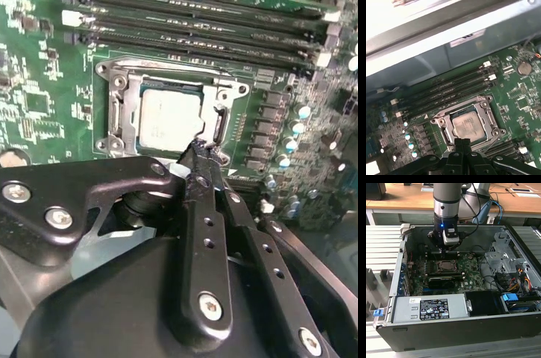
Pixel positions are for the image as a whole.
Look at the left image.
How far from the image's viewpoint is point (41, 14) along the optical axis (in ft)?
0.577

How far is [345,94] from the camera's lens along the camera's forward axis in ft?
0.651

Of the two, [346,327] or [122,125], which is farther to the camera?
[122,125]

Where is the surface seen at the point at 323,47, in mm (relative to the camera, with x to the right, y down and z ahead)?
(86, -78, 173)

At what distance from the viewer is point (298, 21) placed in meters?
0.177

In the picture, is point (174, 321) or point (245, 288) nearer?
point (174, 321)

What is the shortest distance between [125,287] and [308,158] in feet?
0.671

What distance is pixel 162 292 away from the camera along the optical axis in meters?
0.069

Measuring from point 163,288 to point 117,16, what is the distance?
0.539ft

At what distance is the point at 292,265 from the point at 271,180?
0.453 ft

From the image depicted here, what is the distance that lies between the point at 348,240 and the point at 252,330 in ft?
0.664

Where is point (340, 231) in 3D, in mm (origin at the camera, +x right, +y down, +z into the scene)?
(136, 44, 248)

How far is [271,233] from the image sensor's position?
111mm

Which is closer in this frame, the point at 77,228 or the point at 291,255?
the point at 77,228

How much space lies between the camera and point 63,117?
0.693 feet

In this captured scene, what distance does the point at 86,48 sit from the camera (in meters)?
0.186

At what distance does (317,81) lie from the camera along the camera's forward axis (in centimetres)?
19.9
